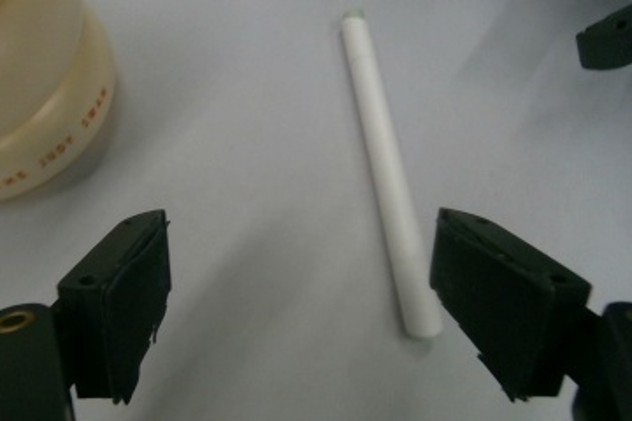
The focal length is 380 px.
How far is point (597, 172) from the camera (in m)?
0.164
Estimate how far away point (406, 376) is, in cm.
13.5
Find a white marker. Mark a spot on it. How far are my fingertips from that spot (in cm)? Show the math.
Where the fingertips would meet: at (296, 232), depth ≈ 11.2 cm
White marker: at (409, 267), depth ≈ 14.7 cm
Forward = object depth − fingertip depth = 14.7 − 11.2 = 3.5 cm
Right of the fingertips ≈ 4.7 cm
Down from the fingertips ≈ 1.6 cm
Total distance = √(forward² + right² + down²) = √(3.5² + 4.7² + 1.6²) = 6.1 cm
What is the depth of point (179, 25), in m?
0.182
